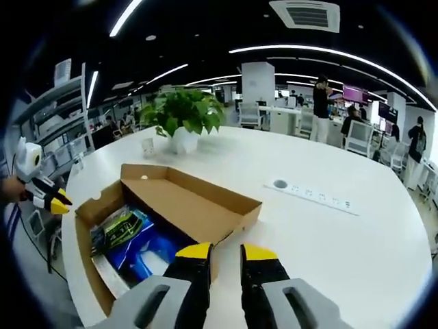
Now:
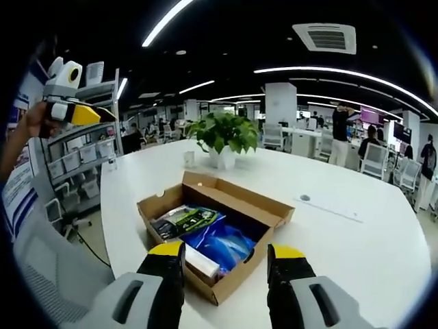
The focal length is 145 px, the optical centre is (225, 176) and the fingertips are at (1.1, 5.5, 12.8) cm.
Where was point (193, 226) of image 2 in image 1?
[118, 239]
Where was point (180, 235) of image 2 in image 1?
[105, 251]
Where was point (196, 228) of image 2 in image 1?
[120, 242]
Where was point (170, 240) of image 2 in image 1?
[95, 257]
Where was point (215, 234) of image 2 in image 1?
[148, 248]
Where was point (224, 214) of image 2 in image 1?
[151, 222]
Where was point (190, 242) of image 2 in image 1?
[114, 261]
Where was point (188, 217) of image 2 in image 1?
[119, 225]
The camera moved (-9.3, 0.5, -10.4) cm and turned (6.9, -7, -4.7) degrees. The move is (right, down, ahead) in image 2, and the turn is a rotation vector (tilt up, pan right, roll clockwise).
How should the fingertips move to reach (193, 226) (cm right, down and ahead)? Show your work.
Same point in image 1: (118, 239)
Lens distortion: too large to triangulate
Depth ≈ 28.1 cm
Right of the camera ≈ -6.6 cm
Down from the camera ≈ 10.4 cm
Offset = (right, down, depth) - fingertips = (-6.6, 10.4, 28.1) - (1.1, 5.5, 12.8) = (-7.7, 4.9, 15.3) cm
Between the fingers? no
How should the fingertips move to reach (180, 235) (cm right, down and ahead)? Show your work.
Same point in image 1: (105, 251)
Lens distortion: too large to triangulate
Depth ≈ 25.8 cm
Right of the camera ≈ -8.8 cm
Down from the camera ≈ 11.6 cm
Offset = (right, down, depth) - fingertips = (-8.8, 11.6, 25.8) - (1.1, 5.5, 12.8) = (-9.9, 6.1, 13.0) cm
Between the fingers? no
